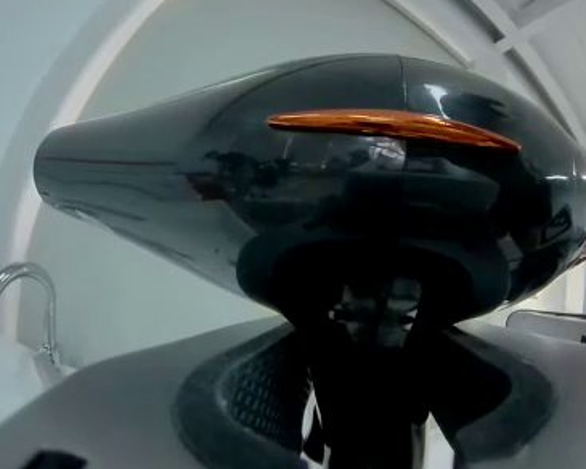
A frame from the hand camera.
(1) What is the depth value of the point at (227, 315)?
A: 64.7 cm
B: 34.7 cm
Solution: A
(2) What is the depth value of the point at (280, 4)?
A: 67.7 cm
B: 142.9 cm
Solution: A
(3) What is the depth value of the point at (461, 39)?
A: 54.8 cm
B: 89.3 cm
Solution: B
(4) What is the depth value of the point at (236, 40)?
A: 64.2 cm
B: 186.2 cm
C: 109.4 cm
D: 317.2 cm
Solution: A
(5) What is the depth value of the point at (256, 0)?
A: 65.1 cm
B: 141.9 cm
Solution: A
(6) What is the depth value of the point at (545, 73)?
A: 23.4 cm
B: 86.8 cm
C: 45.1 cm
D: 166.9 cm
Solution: B
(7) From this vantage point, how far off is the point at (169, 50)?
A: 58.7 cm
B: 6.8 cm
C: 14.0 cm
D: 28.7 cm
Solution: A
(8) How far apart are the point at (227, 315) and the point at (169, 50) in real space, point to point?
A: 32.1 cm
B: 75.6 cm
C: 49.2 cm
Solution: B
